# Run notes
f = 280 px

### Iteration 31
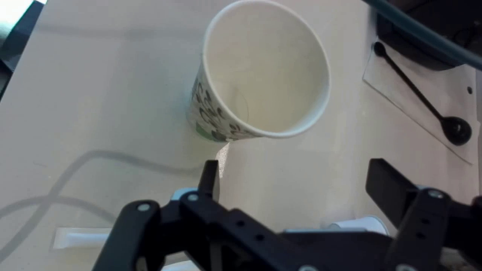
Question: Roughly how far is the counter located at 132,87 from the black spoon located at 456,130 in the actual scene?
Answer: 0.445 metres

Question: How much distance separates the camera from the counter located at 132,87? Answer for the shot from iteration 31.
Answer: 0.244 metres


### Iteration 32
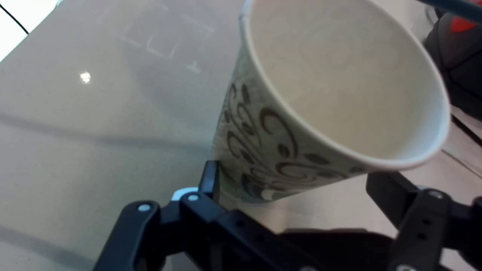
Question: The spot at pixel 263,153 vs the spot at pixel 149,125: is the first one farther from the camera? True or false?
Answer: false

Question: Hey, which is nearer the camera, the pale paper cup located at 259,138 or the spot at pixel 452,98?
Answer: the pale paper cup located at 259,138

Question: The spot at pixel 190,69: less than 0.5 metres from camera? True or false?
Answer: true

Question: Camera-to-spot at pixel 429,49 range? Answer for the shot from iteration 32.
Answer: 0.341 metres

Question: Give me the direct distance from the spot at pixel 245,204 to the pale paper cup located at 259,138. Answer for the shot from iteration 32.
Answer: 0.096 metres

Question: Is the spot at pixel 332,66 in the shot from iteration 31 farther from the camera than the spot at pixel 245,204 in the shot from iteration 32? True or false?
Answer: true

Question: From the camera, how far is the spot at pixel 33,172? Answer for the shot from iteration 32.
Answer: 0.152 metres

